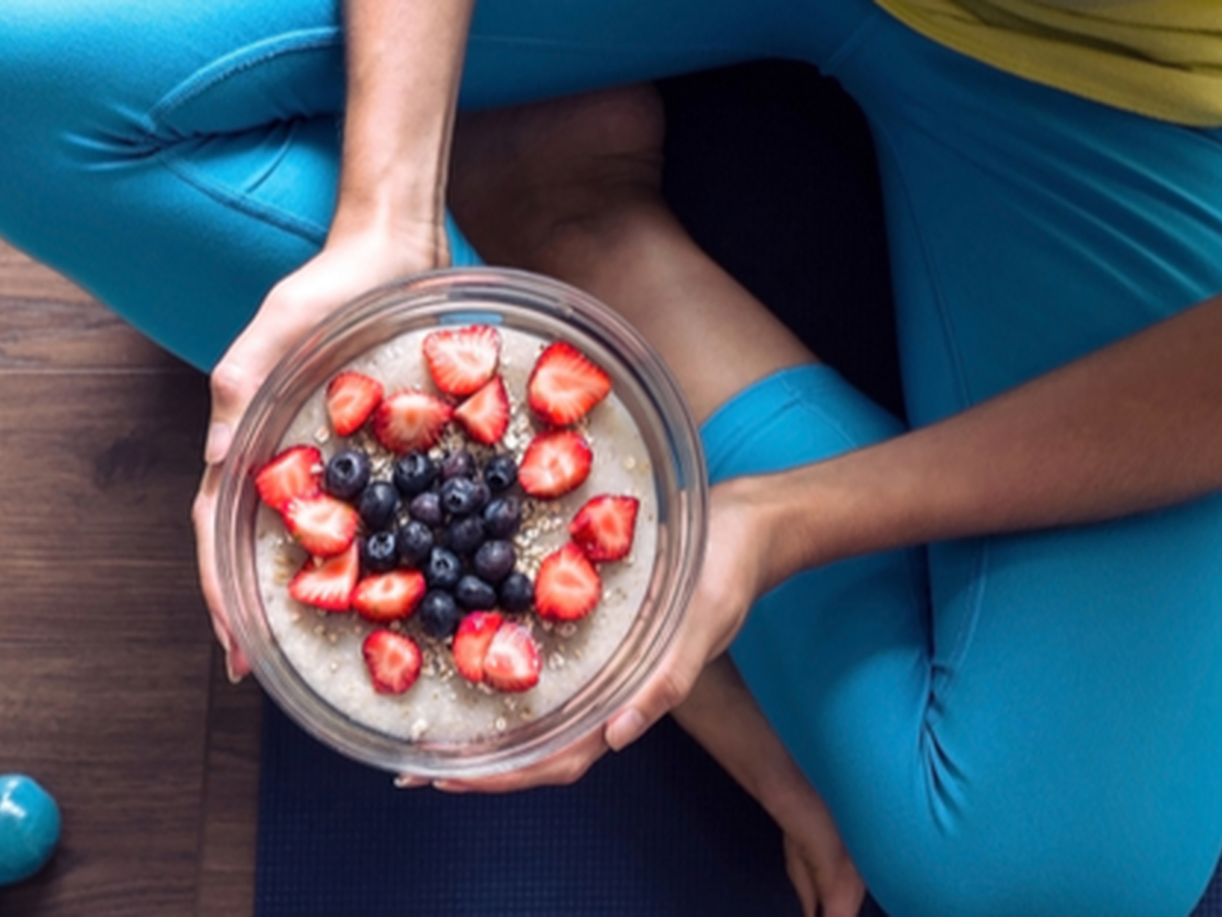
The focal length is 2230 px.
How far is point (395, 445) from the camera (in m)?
0.753
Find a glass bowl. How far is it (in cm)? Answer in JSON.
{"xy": [644, 474], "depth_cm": 76.2}
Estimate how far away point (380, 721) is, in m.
0.750
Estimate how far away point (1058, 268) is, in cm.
83.2
